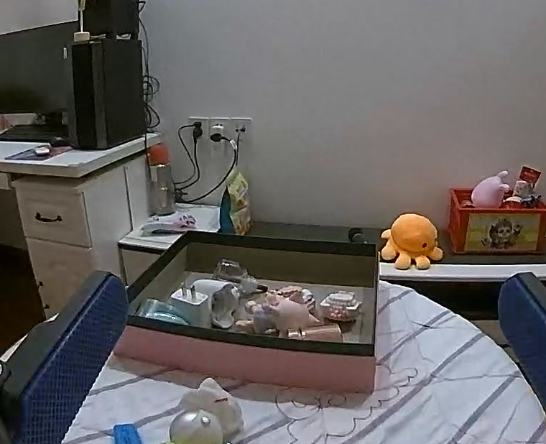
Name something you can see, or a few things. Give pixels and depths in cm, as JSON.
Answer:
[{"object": "red crate", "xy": [500, 225], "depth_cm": 126.7}, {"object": "silver ball", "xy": [195, 432], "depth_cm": 31.2}, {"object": "pink box", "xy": [247, 359], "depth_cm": 41.4}, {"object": "white desk", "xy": [18, 169], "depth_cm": 123.8}, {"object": "low cabinet", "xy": [471, 269], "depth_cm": 121.6}]

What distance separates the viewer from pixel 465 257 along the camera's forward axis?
1.297 m

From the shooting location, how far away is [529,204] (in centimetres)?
128.5

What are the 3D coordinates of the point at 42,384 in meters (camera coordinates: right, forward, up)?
(-0.044, 0.073, -0.033)

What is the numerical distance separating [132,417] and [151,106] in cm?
145.5

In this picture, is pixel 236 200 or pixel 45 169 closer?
pixel 45 169

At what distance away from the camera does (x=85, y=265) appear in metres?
1.300

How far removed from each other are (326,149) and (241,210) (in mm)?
368

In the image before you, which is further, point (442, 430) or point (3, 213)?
point (3, 213)

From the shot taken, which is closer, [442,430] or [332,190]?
[442,430]

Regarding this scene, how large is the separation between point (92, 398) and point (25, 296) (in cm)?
175.9

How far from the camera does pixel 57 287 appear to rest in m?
1.369

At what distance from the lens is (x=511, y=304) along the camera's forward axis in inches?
3.81

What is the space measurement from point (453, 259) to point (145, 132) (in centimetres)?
117.4

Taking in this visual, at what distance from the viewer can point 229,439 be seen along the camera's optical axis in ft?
1.131

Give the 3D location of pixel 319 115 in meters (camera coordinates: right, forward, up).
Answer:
(0.159, 1.493, 0.367)

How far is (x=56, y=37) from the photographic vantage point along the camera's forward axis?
4.826 ft

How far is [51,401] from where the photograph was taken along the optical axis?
0.076m
